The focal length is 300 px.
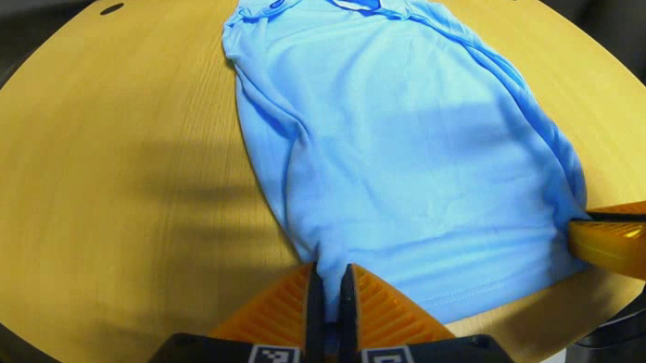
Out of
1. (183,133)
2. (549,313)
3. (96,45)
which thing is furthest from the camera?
(96,45)

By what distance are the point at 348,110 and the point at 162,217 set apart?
160 mm

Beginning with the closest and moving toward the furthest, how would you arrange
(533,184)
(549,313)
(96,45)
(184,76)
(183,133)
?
1. (549,313)
2. (533,184)
3. (183,133)
4. (184,76)
5. (96,45)

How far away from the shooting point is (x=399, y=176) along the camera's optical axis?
190mm

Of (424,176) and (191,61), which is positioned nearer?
(424,176)

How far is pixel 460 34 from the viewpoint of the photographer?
27.9cm

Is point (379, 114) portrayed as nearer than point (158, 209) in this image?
No

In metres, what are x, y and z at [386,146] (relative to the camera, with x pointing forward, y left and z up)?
(0.202, -0.045, 0.027)

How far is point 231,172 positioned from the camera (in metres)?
0.193

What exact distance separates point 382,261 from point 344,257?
0.071ft

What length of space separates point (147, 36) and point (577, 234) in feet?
1.685

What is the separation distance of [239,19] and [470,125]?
291 millimetres

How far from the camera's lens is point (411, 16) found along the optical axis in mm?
304

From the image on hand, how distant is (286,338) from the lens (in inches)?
3.35

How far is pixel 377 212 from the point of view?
0.176m

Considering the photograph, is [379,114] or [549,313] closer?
[549,313]

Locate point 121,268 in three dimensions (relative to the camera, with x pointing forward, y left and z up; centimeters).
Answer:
(15.1, 12.8, -6.9)

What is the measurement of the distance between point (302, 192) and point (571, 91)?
340 mm

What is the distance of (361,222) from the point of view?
172 millimetres

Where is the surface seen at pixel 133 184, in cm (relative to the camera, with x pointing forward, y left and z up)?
(18.5, 13.8, -0.8)

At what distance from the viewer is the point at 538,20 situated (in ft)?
1.181

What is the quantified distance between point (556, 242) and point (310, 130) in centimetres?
20.0

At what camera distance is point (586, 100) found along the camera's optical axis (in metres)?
0.240
